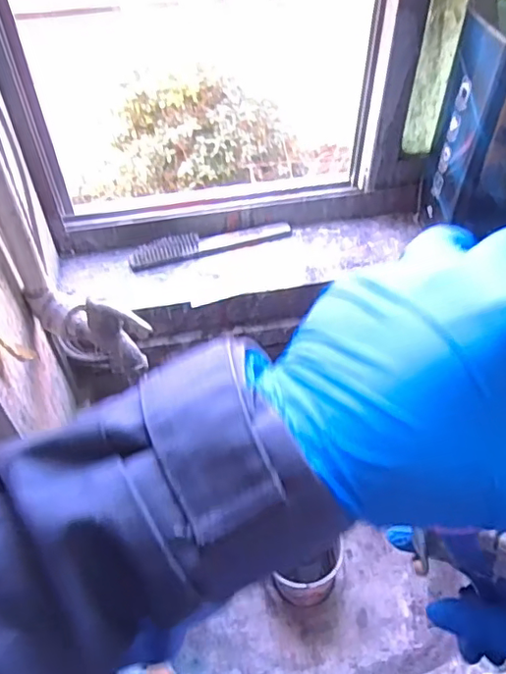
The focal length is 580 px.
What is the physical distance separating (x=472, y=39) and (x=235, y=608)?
2.274 ft

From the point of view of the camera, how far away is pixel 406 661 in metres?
0.680

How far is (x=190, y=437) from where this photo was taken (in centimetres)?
17.3

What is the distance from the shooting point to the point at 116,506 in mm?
168

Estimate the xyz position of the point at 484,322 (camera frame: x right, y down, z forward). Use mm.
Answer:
(73, -5, 180)

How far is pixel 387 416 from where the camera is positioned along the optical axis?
0.174 metres

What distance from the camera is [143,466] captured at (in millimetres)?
176

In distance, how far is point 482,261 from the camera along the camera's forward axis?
0.209 meters

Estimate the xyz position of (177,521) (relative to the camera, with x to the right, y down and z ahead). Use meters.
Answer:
(-0.022, 0.054, 0.168)

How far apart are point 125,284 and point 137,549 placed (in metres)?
0.527

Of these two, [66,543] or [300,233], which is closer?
[66,543]

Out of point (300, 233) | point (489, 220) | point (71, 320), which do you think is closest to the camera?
point (71, 320)

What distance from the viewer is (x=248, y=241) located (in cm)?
71.3

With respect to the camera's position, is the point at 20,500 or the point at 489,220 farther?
the point at 489,220

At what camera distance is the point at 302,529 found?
0.174 meters

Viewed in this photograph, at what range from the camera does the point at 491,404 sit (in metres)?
0.177

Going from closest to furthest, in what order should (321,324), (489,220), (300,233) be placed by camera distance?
(321,324) → (489,220) → (300,233)

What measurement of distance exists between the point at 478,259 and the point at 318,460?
99mm

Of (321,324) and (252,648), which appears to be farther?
(252,648)

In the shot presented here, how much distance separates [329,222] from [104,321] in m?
0.368

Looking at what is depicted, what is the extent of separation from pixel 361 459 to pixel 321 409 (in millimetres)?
19

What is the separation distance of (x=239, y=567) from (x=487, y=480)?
8.0 cm

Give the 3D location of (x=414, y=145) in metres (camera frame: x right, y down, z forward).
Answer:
(0.197, -0.234, 0.700)
